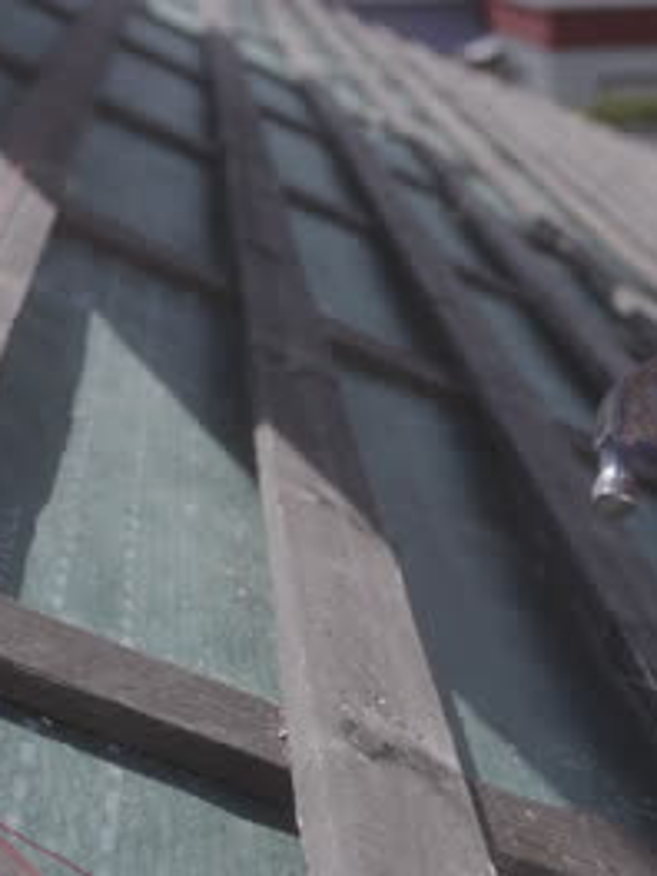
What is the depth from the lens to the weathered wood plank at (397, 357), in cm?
328.9
